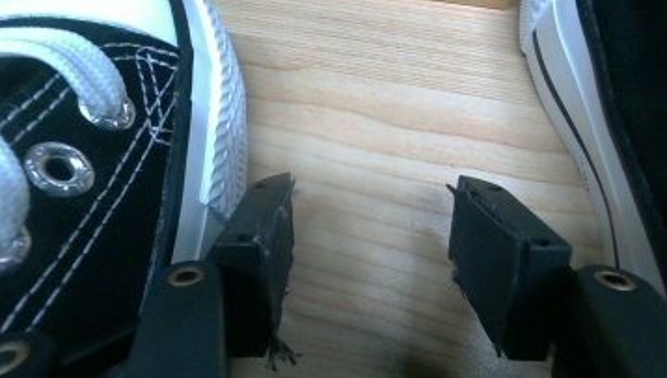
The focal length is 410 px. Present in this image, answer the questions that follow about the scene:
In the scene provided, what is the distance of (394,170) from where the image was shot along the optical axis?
12.3cm

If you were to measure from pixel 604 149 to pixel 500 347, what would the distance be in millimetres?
60

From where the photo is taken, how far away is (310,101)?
5.39 inches

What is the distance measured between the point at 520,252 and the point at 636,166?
0.042 m

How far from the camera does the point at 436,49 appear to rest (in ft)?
0.495

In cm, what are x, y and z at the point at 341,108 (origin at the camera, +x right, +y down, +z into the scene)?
(0.3, -2.7, 13.6)

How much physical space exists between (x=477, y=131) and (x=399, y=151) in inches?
1.08

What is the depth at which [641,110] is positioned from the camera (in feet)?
0.290

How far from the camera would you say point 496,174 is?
0.123 m

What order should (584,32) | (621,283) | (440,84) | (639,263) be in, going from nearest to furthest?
1. (621,283)
2. (639,263)
3. (584,32)
4. (440,84)

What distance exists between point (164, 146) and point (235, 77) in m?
0.037

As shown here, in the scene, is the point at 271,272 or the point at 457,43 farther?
the point at 457,43

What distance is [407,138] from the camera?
0.129 meters

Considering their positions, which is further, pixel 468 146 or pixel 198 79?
pixel 468 146

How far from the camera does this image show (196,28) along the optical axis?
0.103 meters

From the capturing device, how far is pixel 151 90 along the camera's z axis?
0.281 ft

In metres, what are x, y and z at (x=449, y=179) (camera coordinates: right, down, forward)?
(0.035, -0.003, 0.122)
